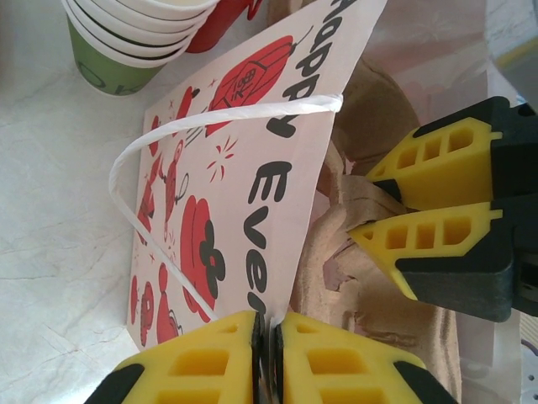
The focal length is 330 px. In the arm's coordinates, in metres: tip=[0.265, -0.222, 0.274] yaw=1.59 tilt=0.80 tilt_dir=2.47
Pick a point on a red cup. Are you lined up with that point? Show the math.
Red cup: pixel (208, 33)
Where the gripper would land if lowered vertically: (115, 274)
Gap right in the picture ≈ 0.068 m
Gap up in the picture ≈ 0.238 m
Picture right, in the arm's axes = (cos(yaw), sin(yaw)) = (cos(1.59), sin(1.59)) = (-0.019, 1.000)
Picture up, in the arm's axes = (-sin(yaw), cos(yaw)) = (-1.000, -0.019)
Move = gap right × picture right + gap up × picture up = 0.068 × (-0.019, 1.000) + 0.238 × (-1.000, -0.019) = (-0.239, 0.063) m
New position = tip + move = (0.265, -0.222) + (-0.239, 0.063) = (0.026, -0.159) m
Distance to move = √((-0.239)² + 0.063²) = 0.247 m
Lined up (within 0.02 m)? 0.247 ≥ 0.02, so no
